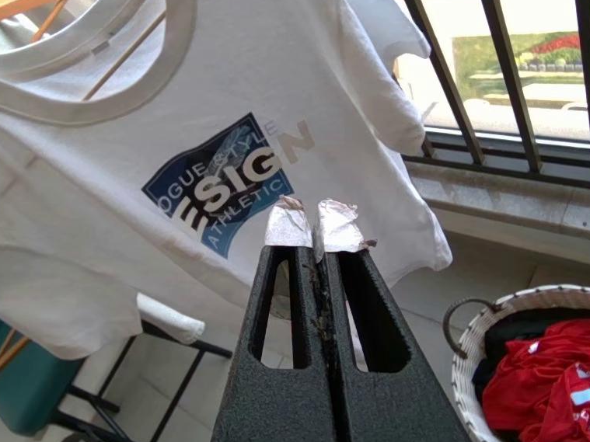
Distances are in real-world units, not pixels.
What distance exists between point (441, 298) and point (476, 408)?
1.477ft

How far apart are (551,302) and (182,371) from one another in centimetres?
117.1

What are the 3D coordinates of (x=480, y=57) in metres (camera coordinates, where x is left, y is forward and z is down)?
(-0.375, 1.047, -0.331)

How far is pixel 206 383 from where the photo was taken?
5.360 ft

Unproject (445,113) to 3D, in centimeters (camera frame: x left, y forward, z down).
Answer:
(-35.8, 123.7, -25.8)

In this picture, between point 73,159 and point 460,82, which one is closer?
point 73,159

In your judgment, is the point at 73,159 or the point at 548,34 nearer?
the point at 73,159

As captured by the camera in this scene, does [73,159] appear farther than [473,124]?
No

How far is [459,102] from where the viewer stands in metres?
1.07

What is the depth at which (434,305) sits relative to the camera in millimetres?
1410

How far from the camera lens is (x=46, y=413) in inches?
46.34

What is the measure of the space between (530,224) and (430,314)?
39.2 cm

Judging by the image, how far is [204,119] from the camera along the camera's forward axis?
0.42 meters

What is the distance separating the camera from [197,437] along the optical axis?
1553 mm

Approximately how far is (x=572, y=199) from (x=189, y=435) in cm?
127.0

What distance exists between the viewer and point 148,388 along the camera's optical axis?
1724 millimetres

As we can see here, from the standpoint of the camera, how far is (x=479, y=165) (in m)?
1.19

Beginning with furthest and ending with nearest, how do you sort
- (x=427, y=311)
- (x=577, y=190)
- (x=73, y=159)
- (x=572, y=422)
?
(x=427, y=311)
(x=577, y=190)
(x=572, y=422)
(x=73, y=159)

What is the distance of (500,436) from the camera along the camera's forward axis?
3.138 ft

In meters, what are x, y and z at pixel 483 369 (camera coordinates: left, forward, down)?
(-0.380, 1.033, 0.302)

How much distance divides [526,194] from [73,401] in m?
1.51

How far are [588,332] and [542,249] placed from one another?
327mm

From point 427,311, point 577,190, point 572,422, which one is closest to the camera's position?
point 572,422
